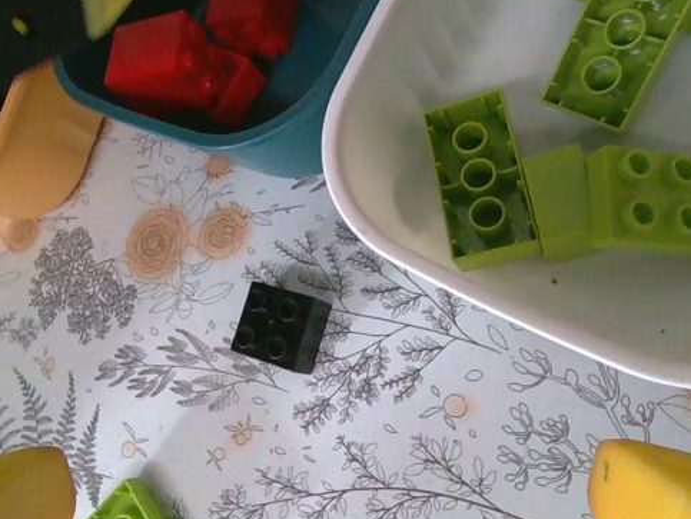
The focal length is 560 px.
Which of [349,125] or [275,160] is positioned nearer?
[349,125]

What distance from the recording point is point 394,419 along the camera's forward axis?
22.5 centimetres

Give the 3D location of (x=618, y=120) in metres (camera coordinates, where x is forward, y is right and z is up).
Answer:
(0.202, 0.097, 0.050)

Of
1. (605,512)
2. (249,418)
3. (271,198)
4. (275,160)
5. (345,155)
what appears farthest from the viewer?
(271,198)

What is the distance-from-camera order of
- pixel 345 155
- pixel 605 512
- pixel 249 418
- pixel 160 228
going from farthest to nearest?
pixel 160 228 → pixel 249 418 → pixel 345 155 → pixel 605 512

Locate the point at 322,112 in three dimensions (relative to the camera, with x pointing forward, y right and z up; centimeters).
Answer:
(20.2, -0.8, 5.3)

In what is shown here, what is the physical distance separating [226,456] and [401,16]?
0.196 m

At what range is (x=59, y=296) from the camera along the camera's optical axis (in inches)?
12.12

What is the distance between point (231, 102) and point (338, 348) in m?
0.131

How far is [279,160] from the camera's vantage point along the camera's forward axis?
0.743 feet

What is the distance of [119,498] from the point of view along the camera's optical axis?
0.821ft

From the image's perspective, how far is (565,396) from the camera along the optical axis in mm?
204

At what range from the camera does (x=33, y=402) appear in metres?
0.296

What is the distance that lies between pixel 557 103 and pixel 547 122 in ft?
0.046

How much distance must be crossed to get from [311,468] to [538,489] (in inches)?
3.51

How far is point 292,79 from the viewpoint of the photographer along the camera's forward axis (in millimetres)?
282

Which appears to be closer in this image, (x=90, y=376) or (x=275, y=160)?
(x=275, y=160)

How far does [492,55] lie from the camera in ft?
0.795

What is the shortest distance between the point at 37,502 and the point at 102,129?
0.943 feet

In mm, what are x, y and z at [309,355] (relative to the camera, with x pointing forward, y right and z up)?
(237, -15, -41)

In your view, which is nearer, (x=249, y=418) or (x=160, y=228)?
(x=249, y=418)

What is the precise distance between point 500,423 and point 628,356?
7.9 cm

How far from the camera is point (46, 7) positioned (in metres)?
0.134
